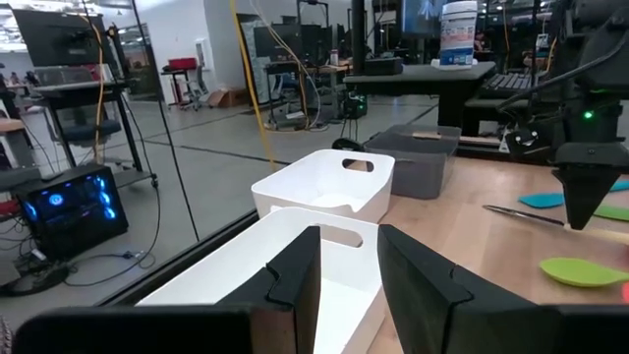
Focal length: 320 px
The distance between the lens and the point at (259, 256) is 32 cm.
Measured from the camera, the farther of the point at (46, 189) and the point at (324, 118) is the point at (324, 118).
From where the picture was taken, the point at (553, 330) is about 4 cm away.
In camera coordinates, the point at (252, 142) has a depth of 430 cm.
distance from the point at (324, 118) to the point at (252, 142) is roughly 132 cm
The distance between the lens and the point at (56, 134) is 263 cm.
The distance between the camera and the point at (60, 199) comes out to 195 cm.
Between the point at (60, 199) and the point at (56, 134), the distance is 103 cm.
